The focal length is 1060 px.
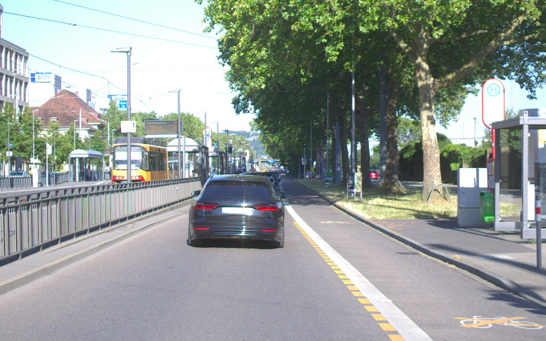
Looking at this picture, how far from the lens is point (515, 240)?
69.5 ft

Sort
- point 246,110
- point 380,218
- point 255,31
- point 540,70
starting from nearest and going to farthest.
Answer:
point 380,218, point 255,31, point 540,70, point 246,110

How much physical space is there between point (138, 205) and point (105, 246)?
868 centimetres

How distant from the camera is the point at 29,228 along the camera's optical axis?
15804 mm

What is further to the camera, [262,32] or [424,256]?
[262,32]

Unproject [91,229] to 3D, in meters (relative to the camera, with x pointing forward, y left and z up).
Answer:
(20.72, 3.56, -1.15)

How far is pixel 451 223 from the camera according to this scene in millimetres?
27594

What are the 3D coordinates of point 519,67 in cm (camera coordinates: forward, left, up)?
(5300, -1233, 512)

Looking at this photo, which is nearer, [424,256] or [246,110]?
[424,256]

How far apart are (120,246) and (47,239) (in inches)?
119

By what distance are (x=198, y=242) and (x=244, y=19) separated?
2531 cm

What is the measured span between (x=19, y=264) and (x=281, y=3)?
69.8ft

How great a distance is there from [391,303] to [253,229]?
24.4 feet

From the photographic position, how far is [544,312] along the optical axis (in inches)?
468

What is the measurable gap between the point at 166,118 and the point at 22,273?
32700 mm

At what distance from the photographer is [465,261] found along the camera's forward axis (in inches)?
690

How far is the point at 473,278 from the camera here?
1545 centimetres

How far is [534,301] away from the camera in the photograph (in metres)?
12.9

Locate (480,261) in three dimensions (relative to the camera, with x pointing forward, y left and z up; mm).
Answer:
(17291, -3376, -1475)

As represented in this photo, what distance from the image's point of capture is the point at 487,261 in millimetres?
17003

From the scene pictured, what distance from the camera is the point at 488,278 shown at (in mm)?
15445

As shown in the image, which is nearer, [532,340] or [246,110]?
[532,340]

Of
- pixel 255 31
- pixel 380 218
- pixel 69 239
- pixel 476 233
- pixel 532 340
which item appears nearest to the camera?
pixel 532 340
